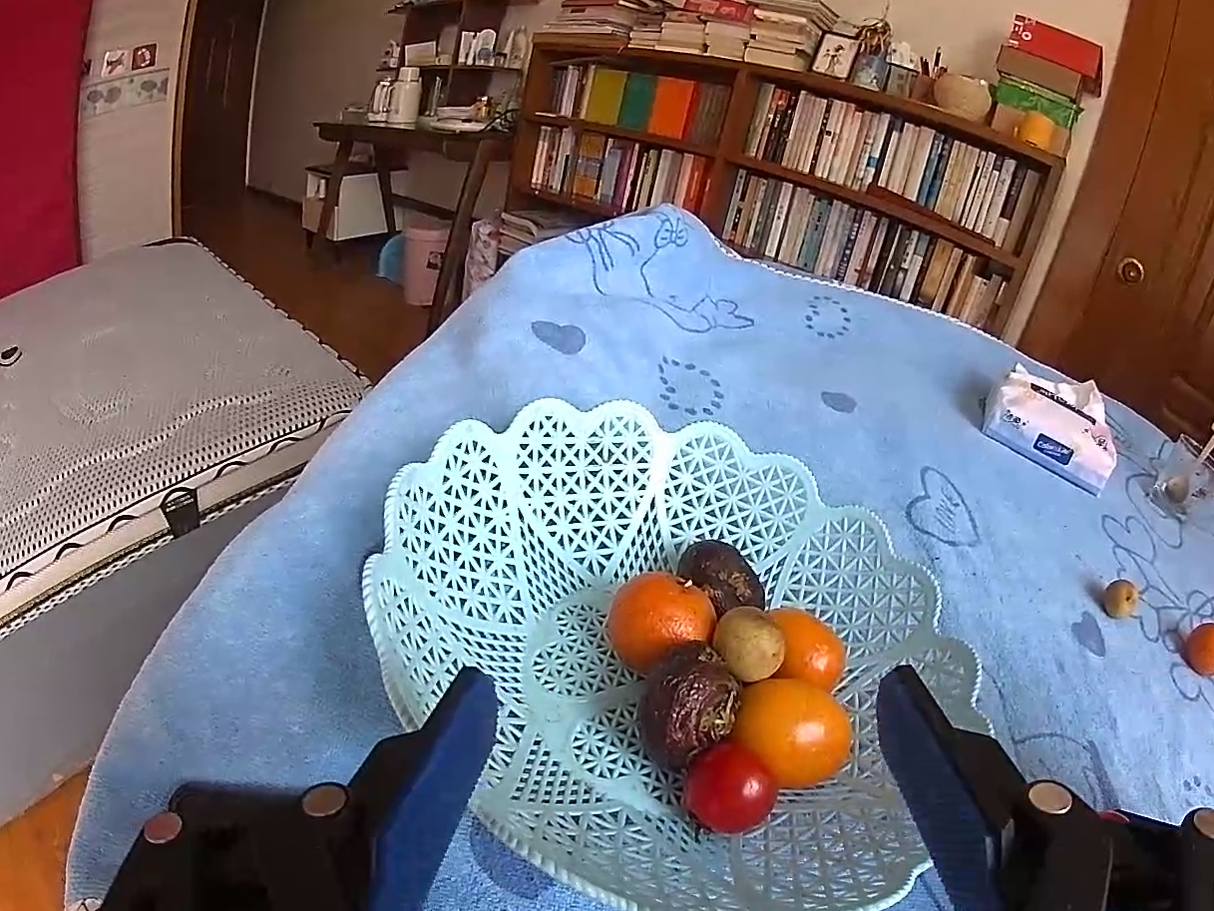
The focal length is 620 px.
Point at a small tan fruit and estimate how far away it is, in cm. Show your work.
Pixel: (746, 640)
Edge pixels: (726, 613), (774, 673)
Apparent span = sqrt((774 - 726)^2 + (673 - 613)^2) = 77 px
True span: about 2.6 cm
Depth = focal length * true span / apparent span = 620 * 2.6 / 77 = 20.9 cm
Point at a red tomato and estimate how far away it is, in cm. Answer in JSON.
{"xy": [729, 788], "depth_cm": 17.0}
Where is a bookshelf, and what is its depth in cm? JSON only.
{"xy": [729, 172], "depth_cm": 147.0}
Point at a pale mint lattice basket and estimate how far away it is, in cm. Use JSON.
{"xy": [514, 536], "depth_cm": 23.1}
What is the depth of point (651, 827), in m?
0.173
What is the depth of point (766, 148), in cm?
139.6
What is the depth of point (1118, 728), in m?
0.261
